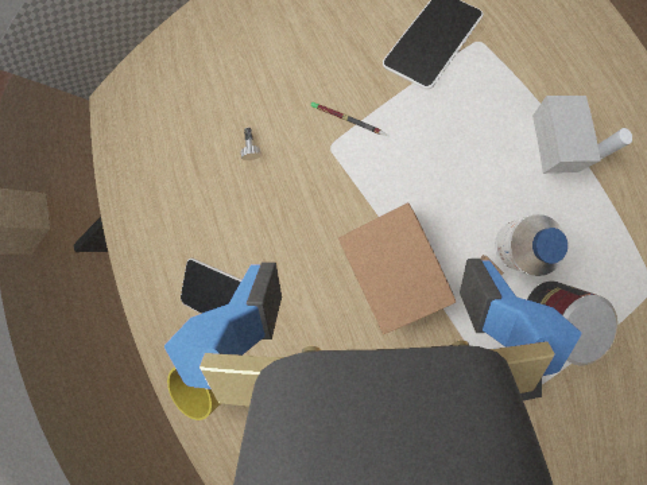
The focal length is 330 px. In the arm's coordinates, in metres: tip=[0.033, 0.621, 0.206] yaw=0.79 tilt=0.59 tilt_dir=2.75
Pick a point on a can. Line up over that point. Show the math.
Can: at (584, 315)
Going straight down, the gripper lands at: (411, 256)
Error right in the image ≈ 0.160 m
Error up in the image ≈ -0.054 m
Image right, in the arm's axes = (cos(yaw), sin(yaw)) = (cos(0.79), sin(0.79)) = (0.704, 0.710)
Image up, in the arm's axes = (-sin(yaw), cos(yaw)) = (-0.710, 0.704)
Move = error right · image right + error up · image up = 0.160 · (0.704, 0.710) + (-0.054) · (-0.710, 0.704) = (0.151, 0.076) m
New position = tip + move = (0.033, 0.621) + (0.151, 0.076) = (0.184, 0.697) m
Length of the move = √(0.151² + 0.076²) = 0.169 m
Already lined up (within 0.02 m)? 0.169 ≥ 0.02, so no
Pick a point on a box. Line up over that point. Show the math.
Box: at (396, 268)
Going straight down, the gripper lands at: (411, 256)
Error right in the image ≈ -0.014 m
Error up in the image ≈ -0.013 m
Image right, in the arm's axes = (cos(yaw), sin(yaw)) = (cos(0.79), sin(0.79)) = (0.704, 0.710)
Image up, in the arm's axes = (-sin(yaw), cos(yaw)) = (-0.710, 0.704)
Move = error right · image right + error up · image up = -0.014 · (0.704, 0.710) + (-0.013) · (-0.710, 0.704) = (-0.001, -0.019) m
New position = tip + move = (0.033, 0.621) + (-0.001, -0.019) = (0.032, 0.602) m
Length of the move = √((-0.001)² + (-0.019)²) = 0.019 m
Already lined up (within 0.02 m)? 0.019 < 0.02, so yes
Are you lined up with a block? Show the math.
Block: at (565, 134)
Going straight down, the gripper lands at: (411, 256)
Error right in the image ≈ 0.175 m
Error up in the image ≈ 0.125 m
Image right, in the arm's axes = (cos(yaw), sin(yaw)) = (cos(0.79), sin(0.79)) = (0.704, 0.710)
Image up, in the arm's axes = (-sin(yaw), cos(yaw)) = (-0.710, 0.704)
Move = error right · image right + error up · image up = 0.175 · (0.704, 0.710) + 0.125 · (-0.710, 0.704) = (0.034, 0.212) m
New position = tip + move = (0.033, 0.621) + (0.034, 0.212) = (0.067, 0.833) m
Length of the move = √(0.034² + 0.212²) = 0.215 m
Lined up (within 0.02 m)? 0.215 ≥ 0.02, so no
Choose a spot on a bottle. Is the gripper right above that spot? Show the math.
Bottle: at (531, 244)
Going straight down, the gripper lands at: (411, 256)
Error right in the image ≈ 0.112 m
Error up in the image ≈ 0.009 m
Image right, in the arm's axes = (cos(yaw), sin(yaw)) = (cos(0.79), sin(0.79)) = (0.704, 0.710)
Image up, in the arm's axes = (-sin(yaw), cos(yaw)) = (-0.710, 0.704)
Move = error right · image right + error up · image up = 0.112 · (0.704, 0.710) + 0.009 · (-0.710, 0.704) = (0.072, 0.086) m
New position = tip + move = (0.033, 0.621) + (0.072, 0.086) = (0.105, 0.707) m
Length of the move = √(0.072² + 0.086²) = 0.112 m
Lined up (within 0.02 m)? 0.112 ≥ 0.02, so no
